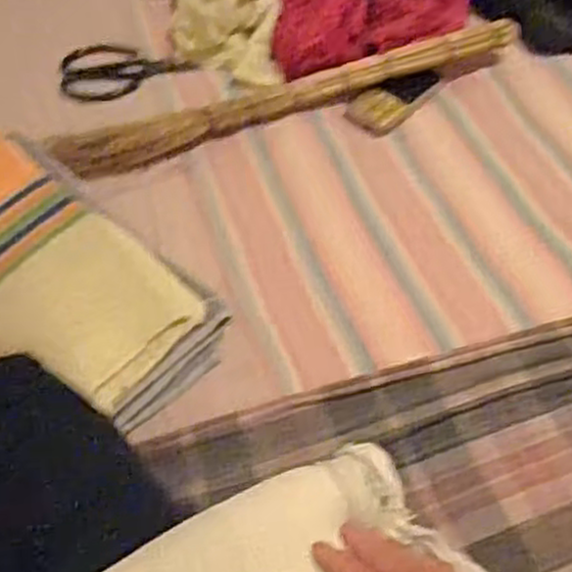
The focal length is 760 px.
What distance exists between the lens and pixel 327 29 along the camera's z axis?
2.848ft

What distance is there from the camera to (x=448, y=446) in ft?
2.075

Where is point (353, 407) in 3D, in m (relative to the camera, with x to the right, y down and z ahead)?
(0.056, 0.102, 0.640)

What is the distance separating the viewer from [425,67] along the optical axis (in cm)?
90.7

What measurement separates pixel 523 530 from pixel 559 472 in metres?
0.059

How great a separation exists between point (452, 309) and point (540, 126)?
0.301m

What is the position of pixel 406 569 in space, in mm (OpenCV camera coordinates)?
(67, 158, 429)

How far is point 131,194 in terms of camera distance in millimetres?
796

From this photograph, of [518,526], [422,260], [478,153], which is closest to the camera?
[518,526]

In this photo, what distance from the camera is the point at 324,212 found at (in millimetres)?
790

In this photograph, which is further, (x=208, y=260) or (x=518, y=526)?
(x=208, y=260)

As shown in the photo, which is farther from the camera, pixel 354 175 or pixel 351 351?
pixel 354 175

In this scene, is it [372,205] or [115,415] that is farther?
[372,205]

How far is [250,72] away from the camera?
0.911 m

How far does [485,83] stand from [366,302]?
0.350 metres

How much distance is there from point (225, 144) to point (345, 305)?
25.4 cm

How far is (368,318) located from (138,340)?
209 mm

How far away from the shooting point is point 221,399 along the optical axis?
0.662 meters

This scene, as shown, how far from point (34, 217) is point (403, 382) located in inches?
15.81

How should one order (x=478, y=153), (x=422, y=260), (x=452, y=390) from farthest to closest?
1. (x=478, y=153)
2. (x=422, y=260)
3. (x=452, y=390)

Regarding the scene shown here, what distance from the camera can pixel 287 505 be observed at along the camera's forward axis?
0.455 metres

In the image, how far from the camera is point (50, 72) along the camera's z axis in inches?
36.84

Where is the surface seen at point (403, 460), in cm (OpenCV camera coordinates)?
(9.4, 14.1, 62.2)
